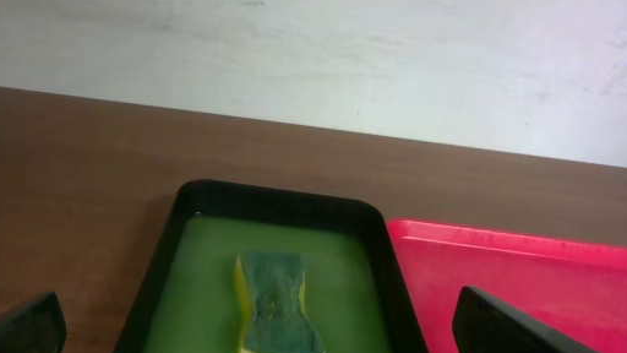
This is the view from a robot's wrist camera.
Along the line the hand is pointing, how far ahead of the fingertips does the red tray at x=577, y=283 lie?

Looks like 0.219 m.

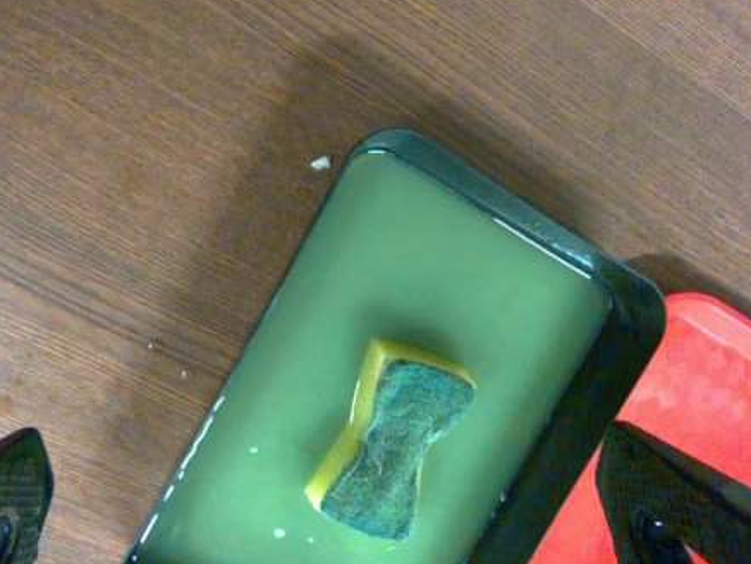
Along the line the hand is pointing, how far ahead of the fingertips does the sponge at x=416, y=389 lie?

Looks like 0.151 m.

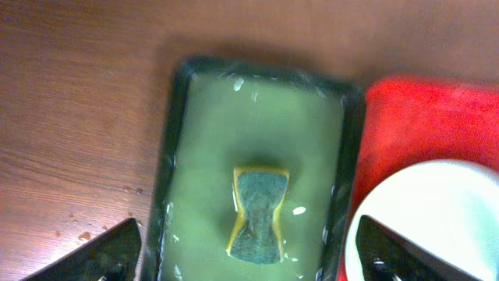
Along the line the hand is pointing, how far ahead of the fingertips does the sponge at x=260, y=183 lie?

Looks like 0.137 m.

